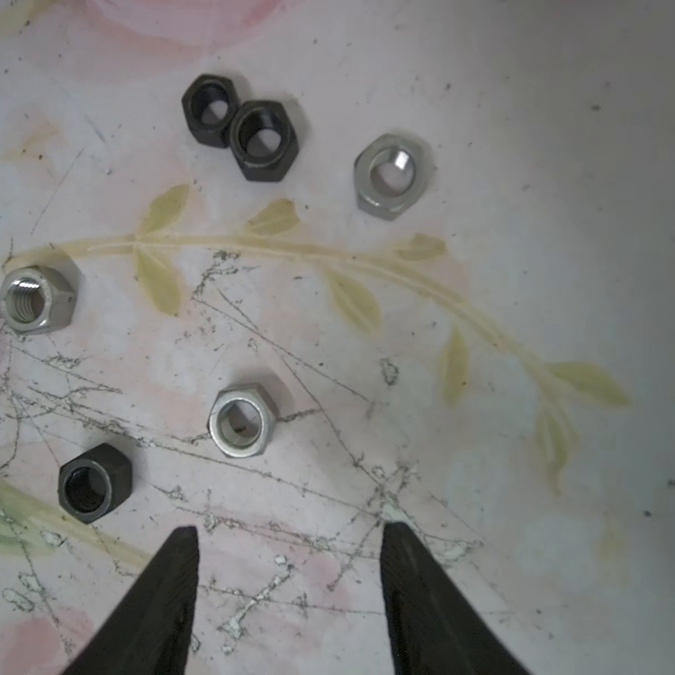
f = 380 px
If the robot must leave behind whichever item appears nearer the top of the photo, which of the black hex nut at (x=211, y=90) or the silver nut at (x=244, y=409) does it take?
The silver nut.
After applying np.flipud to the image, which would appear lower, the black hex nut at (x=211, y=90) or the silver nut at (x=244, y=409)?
The black hex nut.
